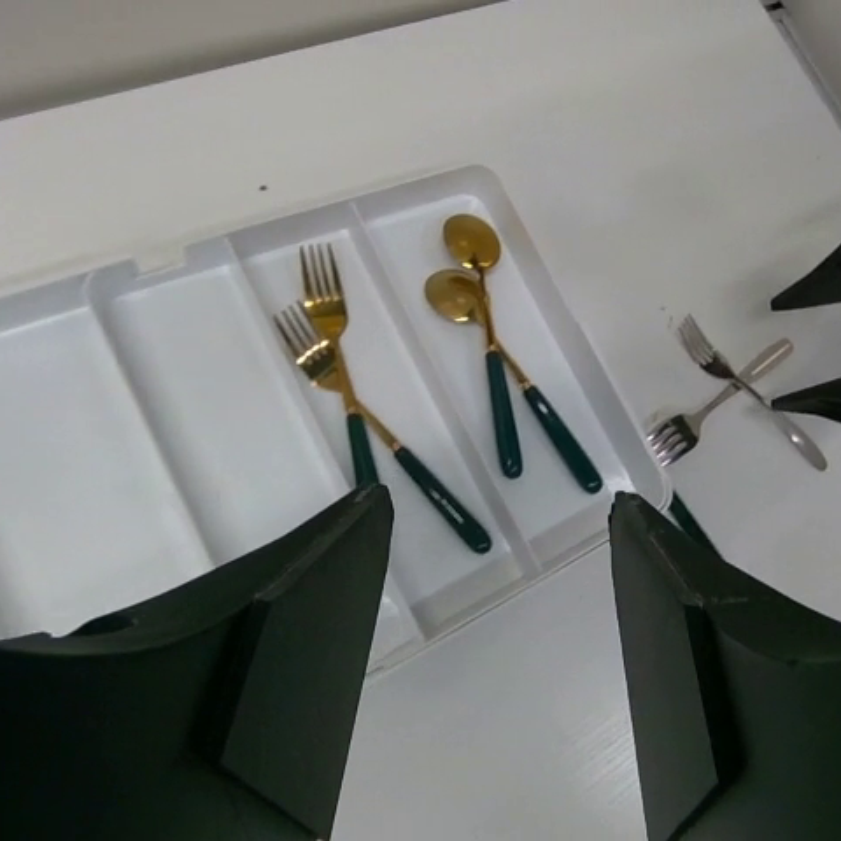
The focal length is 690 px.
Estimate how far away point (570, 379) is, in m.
0.48
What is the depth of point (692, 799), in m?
0.08
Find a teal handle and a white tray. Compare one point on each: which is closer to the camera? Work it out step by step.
Teal handle: at (568, 447), depth ≈ 45.7 cm
White tray: at (148, 438), depth ≈ 38.9 cm
Depths: 38.9 < 45.7
Answer: white tray
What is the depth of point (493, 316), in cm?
47.7
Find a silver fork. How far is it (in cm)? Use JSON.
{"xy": [696, 346], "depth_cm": 53.2}
